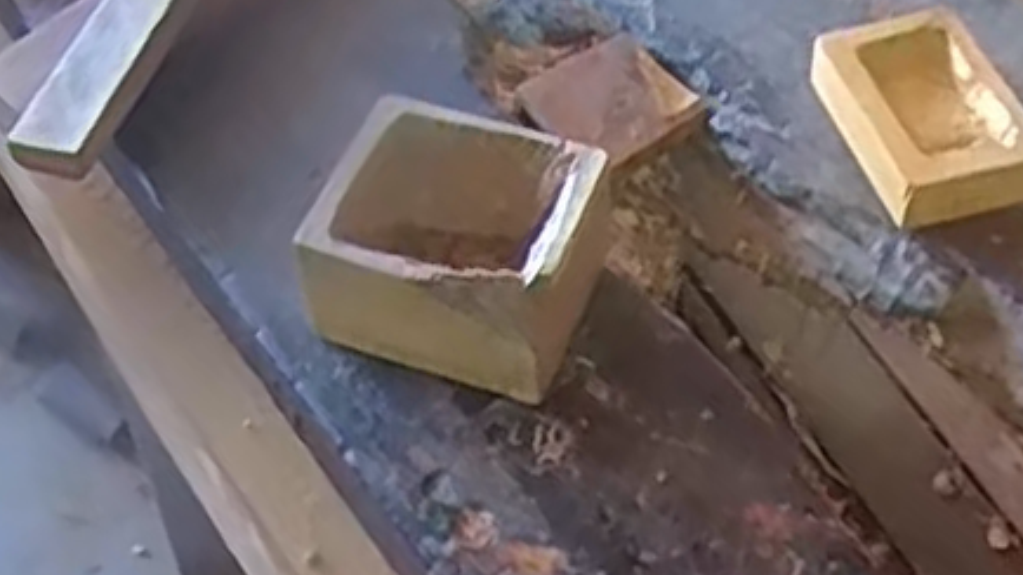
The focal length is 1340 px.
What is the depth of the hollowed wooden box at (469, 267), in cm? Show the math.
Edge pixels: (313, 200), (595, 287)
Real size: about 11.3 cm
Size in the image = sqrt((595 - 313)^2 + (287 - 200)^2) = 295 px
Distance from the camera = focal length * real size / size in the image = 1340 * 11.3 / 295 = 51.3 cm
